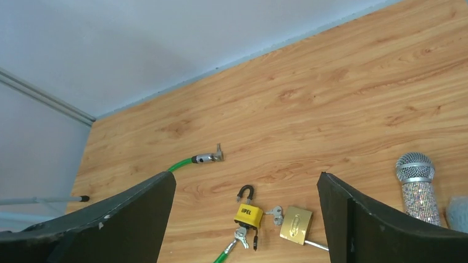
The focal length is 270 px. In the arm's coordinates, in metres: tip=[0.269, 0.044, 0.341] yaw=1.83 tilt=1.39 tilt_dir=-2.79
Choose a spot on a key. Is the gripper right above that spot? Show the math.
Key: at (275, 213)
Going straight down, the gripper lands at: (346, 247)
Gap right in the image ~ -0.116 m
Gap up in the image ~ 0.065 m
Image right, in the arm's axes = (cos(yaw), sin(yaw)) = (cos(1.83), sin(1.83)) = (-0.256, 0.967)
Image up, in the arm's axes = (-sin(yaw), cos(yaw)) = (-0.967, -0.256)
Move = gap right * image right + gap up * image up = -0.116 * (-0.256, 0.967) + 0.065 * (-0.967, -0.256) = (-0.033, -0.129) m
Target = tip + move = (0.269, 0.044) + (-0.033, -0.129) = (0.236, -0.085) m
Length of the move = sqrt((-0.033)**2 + (-0.129)**2) = 0.133 m
Lined up (within 0.02 m)? 0.133 >= 0.02, so no
